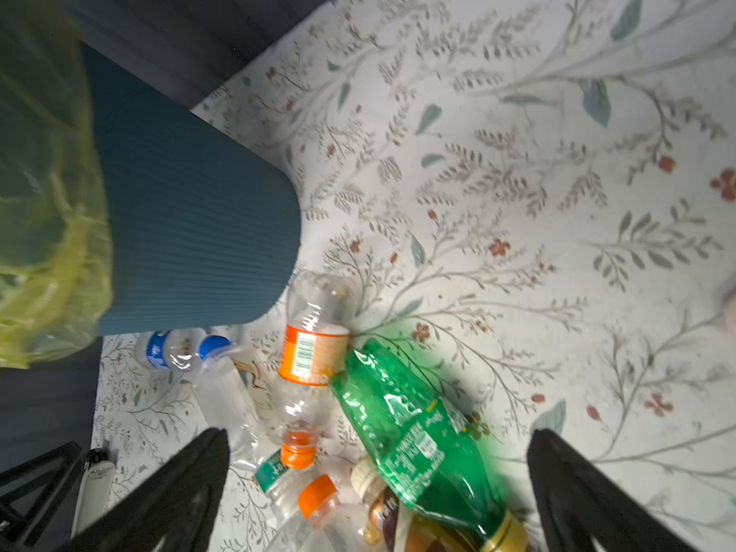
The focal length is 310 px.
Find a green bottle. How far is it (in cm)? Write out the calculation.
Position in the image: (420, 445)
Endpoints: (386, 482), (468, 433)
Span in the image = √((468 − 386)² + (482 − 433)²) = 96 px
True span ≈ 6.4 cm
Depth = focal length × true span / span in the image = 310 × 6.4 / 96 = 20.7 cm
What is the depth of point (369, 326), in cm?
29.1
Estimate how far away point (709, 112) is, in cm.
18.4
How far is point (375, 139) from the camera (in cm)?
31.8
